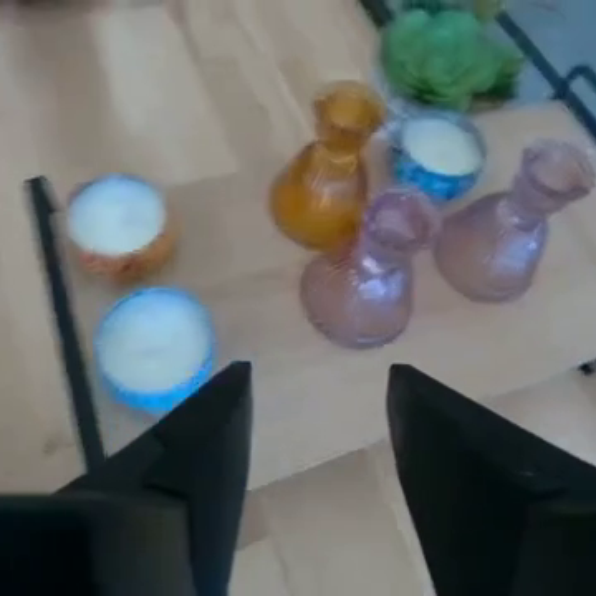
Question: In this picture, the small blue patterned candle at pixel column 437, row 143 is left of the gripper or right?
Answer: Right, no doubt.

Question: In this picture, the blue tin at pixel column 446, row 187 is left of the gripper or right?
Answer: Right, no doubt.

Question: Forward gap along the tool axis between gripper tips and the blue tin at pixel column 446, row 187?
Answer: Around 252 mm forward.

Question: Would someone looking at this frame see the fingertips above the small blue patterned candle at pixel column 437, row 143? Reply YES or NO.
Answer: NO.

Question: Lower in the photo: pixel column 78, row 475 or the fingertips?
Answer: Pixel column 78, row 475 is lower in the photo.

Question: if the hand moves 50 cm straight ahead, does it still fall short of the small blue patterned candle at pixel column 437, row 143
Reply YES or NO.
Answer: NO

